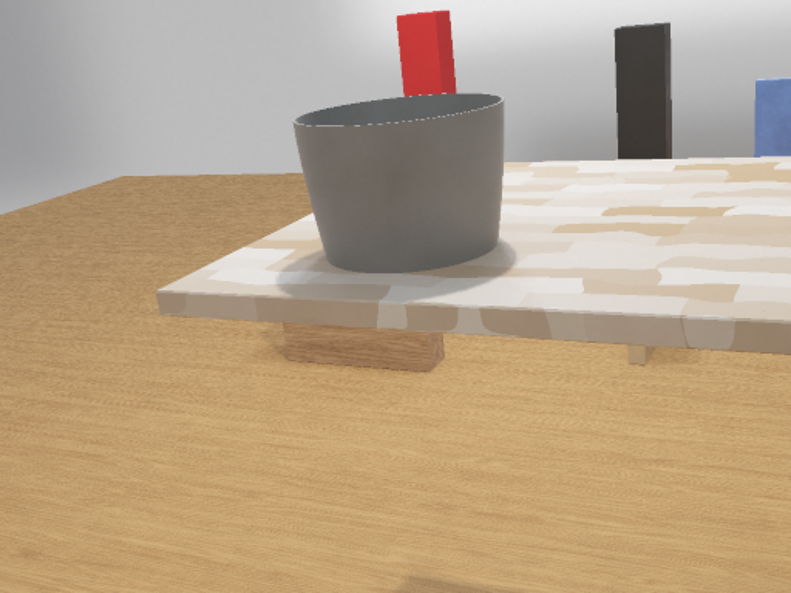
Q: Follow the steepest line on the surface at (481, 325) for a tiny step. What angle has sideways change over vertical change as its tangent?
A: Roughly 0 deg
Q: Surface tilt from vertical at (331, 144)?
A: Roughly 3 deg
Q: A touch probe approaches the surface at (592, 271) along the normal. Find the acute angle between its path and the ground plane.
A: Roughly 90 deg
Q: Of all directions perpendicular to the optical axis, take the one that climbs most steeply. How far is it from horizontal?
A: Roughly 72 deg
